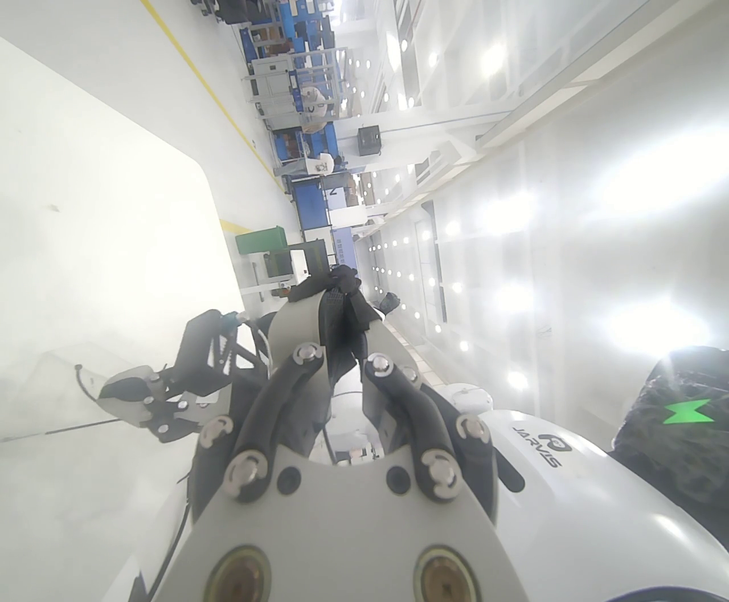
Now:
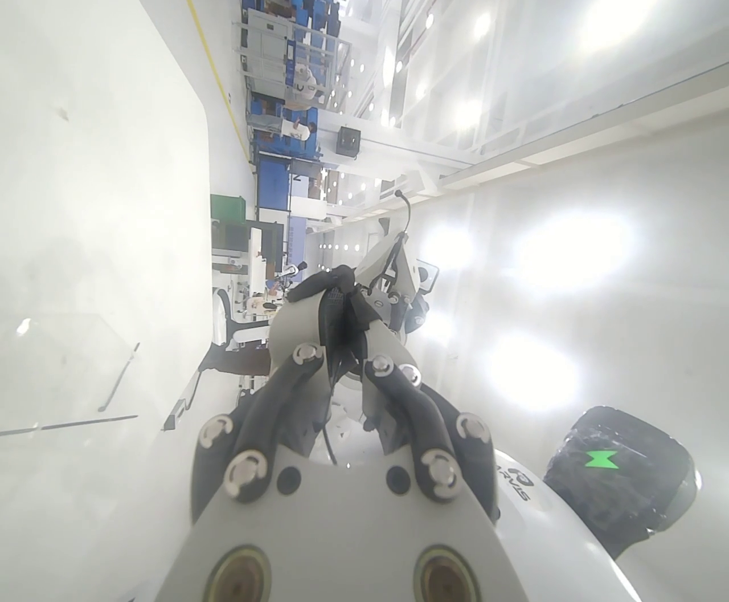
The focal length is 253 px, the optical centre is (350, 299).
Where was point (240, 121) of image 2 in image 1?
[269, 160]
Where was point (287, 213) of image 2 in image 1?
[329, 228]
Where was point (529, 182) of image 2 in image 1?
[591, 103]
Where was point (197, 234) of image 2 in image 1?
[218, 265]
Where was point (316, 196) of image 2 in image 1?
[355, 203]
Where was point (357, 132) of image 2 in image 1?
[376, 127]
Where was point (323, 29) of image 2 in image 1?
[320, 46]
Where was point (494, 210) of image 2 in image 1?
[553, 151]
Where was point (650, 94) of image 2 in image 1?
out of view
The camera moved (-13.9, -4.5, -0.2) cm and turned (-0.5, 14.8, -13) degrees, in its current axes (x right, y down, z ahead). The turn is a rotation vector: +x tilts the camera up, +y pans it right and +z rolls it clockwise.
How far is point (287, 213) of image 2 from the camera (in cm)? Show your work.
In image 1: (329, 228)
Lens distortion: small
With the camera's turn undone = (329, 228) rotated by (0.5, -14.8, 13) degrees = (279, 211)
Disparity in x = 279 - 287 = -8 px, too small to triangulate
Estimated depth: about 572.5 cm
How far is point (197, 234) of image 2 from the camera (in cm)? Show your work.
In image 1: (218, 265)
Lens distortion: small
With the camera's turn undone = (218, 265) rotated by (0.5, -14.8, 13) degrees = (134, 213)
Disparity in x = 134 - 197 = -63 px
Pixels from centre = 134 - 350 = -216 px
Depth = (focal length * move right - pixels from centre * move ahead) / disparity = (253 * (-13.9) - (-216) * (-0.2)) / (-63) = (-3516.7 - 43.2) / (-63) = -3559.9 / (-63) = 56.5 cm
